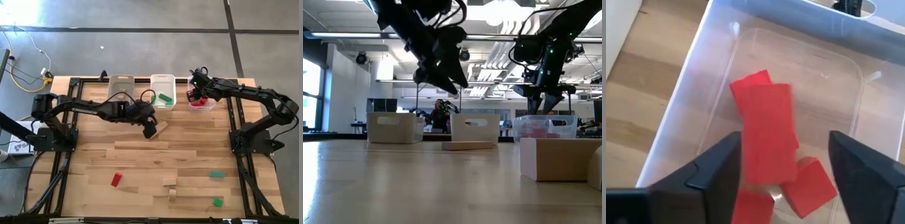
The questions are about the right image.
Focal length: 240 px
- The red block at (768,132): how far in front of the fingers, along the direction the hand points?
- Approximately 23 mm.
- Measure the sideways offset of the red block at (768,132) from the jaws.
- 9 mm to the left.
